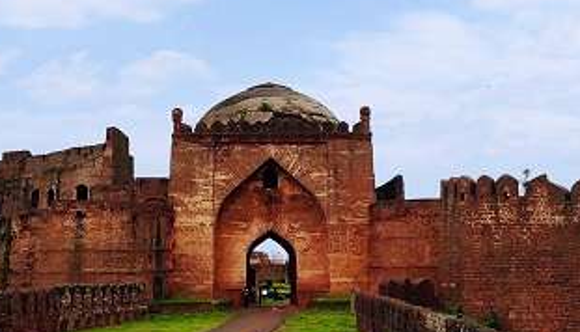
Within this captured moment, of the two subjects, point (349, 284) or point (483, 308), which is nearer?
point (483, 308)

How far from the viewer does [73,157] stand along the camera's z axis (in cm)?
3798

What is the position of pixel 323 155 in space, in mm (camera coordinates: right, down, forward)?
(1259, -406, 31113)

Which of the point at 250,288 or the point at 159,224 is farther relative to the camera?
the point at 250,288

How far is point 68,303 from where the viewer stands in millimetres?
22759

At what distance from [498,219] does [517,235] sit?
64 centimetres

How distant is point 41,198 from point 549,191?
2582 cm

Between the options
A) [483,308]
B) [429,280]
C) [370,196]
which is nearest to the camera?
[483,308]

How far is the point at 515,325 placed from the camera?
2065 centimetres

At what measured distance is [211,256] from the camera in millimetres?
30199

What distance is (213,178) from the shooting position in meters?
30.8

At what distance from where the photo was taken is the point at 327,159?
31.1 metres

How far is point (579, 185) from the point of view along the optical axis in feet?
65.8

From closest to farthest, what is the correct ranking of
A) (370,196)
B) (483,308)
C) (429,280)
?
(483,308), (429,280), (370,196)

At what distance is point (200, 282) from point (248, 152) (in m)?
5.40

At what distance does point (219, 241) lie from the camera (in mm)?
31129

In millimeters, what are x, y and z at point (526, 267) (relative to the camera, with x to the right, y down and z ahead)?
(5837, 2516, 20538)

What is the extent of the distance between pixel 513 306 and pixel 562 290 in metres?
1.31

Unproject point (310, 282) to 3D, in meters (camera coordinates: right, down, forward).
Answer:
(0.74, 4.52, 31.13)

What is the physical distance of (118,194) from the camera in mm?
32406

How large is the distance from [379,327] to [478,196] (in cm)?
531

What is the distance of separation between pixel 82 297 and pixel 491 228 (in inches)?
472
